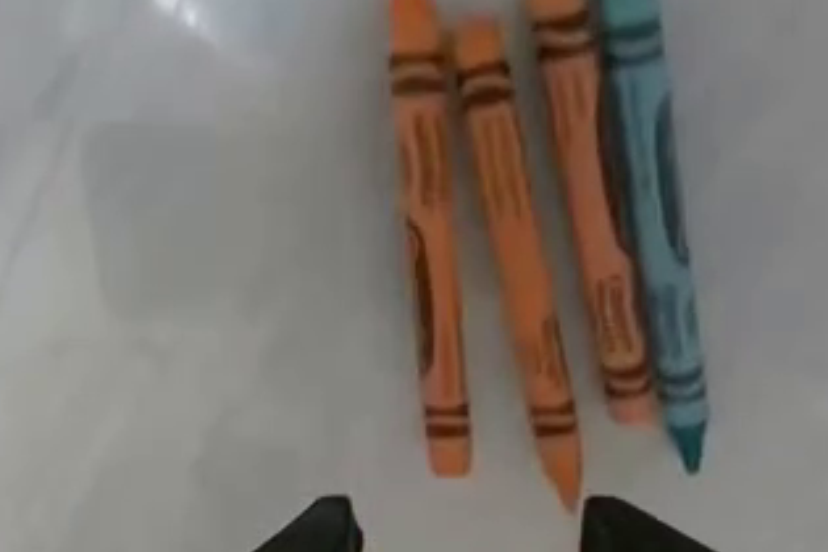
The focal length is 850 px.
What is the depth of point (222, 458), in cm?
15.9
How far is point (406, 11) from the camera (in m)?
0.13
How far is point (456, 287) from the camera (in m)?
0.14
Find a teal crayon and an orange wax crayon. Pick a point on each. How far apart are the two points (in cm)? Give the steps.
Teal crayon: pixel (632, 19), depth ~ 12.7 cm
Orange wax crayon: pixel (479, 51), depth ~ 12.8 cm
Gap in the image plane ~ 2.3 cm
Depth gap = 12.8 - 12.7 = 0.1 cm
Straight-line distance = sqrt(gap in the image plane**2 + depth gap**2) = sqrt(2.3**2 + 0.1**2) = 2.3 cm
